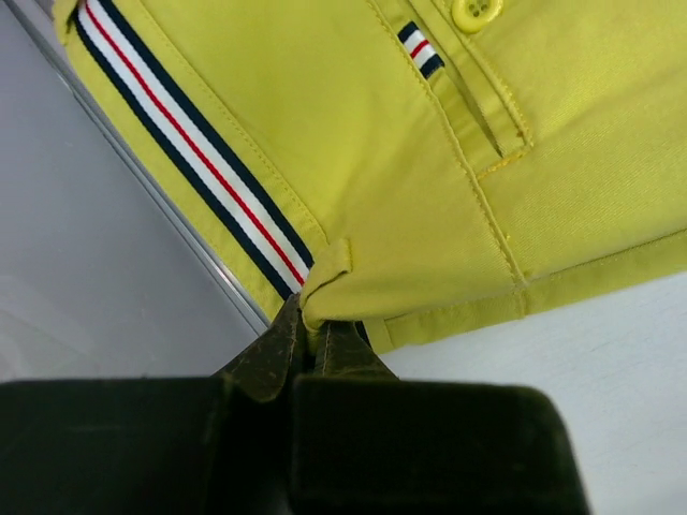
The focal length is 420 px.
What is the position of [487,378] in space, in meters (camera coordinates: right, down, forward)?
(0.067, 0.051, 0.185)

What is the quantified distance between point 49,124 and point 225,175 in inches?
4.35

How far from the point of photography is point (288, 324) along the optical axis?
0.11 meters

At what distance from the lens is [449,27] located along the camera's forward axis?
142 mm

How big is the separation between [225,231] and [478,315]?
11.2 cm

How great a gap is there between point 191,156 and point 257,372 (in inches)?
4.92

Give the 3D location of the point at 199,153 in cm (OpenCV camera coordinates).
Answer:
(-5.7, -4.5, 17.7)

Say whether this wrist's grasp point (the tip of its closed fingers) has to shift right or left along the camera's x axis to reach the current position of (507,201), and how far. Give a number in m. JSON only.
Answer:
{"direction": "right", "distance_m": 0.065}

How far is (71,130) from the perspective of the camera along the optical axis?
220mm

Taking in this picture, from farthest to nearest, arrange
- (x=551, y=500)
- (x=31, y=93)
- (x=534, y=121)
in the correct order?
1. (x=31, y=93)
2. (x=534, y=121)
3. (x=551, y=500)

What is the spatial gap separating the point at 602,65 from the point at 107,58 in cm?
19.0

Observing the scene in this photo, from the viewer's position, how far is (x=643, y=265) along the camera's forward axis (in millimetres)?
151

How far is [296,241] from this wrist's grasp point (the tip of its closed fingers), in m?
0.04

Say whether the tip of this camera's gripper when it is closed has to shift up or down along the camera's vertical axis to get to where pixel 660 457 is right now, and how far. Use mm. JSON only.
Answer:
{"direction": "down", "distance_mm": 64}

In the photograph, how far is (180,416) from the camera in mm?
33

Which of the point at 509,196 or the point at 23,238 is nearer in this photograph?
the point at 509,196

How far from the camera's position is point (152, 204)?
0.24 m

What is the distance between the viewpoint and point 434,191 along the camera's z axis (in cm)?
15.0

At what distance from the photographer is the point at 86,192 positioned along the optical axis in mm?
207

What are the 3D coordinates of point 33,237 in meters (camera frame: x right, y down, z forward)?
(-0.126, -0.010, 0.175)

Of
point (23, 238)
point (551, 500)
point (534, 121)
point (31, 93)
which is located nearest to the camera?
point (551, 500)

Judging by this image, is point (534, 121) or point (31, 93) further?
point (31, 93)

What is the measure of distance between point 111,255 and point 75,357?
5.6cm

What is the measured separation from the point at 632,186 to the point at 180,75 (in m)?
0.17

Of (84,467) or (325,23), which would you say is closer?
(84,467)

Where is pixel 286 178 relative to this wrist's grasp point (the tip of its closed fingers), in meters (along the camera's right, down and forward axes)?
(-0.015, -0.051, 0.024)

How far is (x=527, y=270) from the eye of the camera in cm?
14.7
